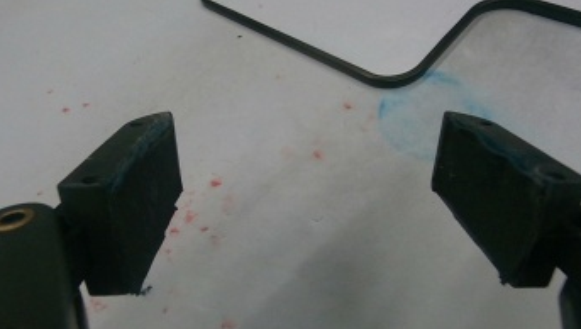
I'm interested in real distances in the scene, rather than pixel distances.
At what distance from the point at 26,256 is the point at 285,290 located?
8.6cm

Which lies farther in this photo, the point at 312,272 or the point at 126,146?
the point at 312,272

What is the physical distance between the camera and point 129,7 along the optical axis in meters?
0.250

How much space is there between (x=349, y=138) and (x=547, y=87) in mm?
87

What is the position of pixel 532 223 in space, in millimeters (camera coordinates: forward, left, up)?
(74, -49, -12)

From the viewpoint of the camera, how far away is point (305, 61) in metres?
0.190

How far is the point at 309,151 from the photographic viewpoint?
0.524 ft

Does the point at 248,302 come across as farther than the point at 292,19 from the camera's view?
No

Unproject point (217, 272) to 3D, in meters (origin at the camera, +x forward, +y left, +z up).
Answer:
(0.138, 0.027, -0.040)

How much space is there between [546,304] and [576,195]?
60 mm

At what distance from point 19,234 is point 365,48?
161 millimetres

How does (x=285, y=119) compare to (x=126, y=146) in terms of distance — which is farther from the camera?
(x=285, y=119)

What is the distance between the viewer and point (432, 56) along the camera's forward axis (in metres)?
0.171

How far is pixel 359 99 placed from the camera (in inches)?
6.69

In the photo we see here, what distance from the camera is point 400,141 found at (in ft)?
0.506

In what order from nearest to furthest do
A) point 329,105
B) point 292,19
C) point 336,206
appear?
1. point 336,206
2. point 329,105
3. point 292,19

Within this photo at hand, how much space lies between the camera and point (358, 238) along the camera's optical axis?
0.135 meters

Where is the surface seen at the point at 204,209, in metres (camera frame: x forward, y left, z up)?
(0.153, 0.036, -0.019)

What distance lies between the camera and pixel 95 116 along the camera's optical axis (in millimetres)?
197

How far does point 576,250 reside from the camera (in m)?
0.072

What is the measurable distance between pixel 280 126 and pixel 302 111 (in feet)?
0.042

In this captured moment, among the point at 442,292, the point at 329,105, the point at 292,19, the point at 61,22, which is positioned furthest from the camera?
the point at 61,22
